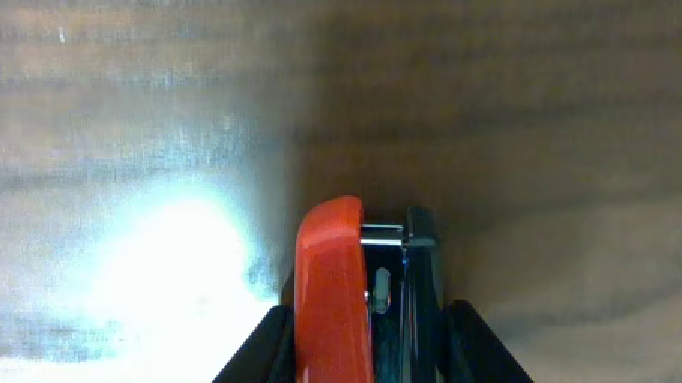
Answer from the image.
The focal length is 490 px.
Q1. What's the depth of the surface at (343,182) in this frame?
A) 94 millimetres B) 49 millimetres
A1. A

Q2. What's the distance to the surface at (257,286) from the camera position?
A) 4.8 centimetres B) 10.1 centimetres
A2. B

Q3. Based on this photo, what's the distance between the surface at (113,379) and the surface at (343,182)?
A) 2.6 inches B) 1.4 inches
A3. A

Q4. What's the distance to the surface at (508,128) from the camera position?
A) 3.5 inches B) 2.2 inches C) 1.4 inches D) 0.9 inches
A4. A

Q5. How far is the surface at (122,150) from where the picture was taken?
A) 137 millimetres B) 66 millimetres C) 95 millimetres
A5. C

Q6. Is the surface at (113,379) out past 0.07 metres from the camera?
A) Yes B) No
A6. A

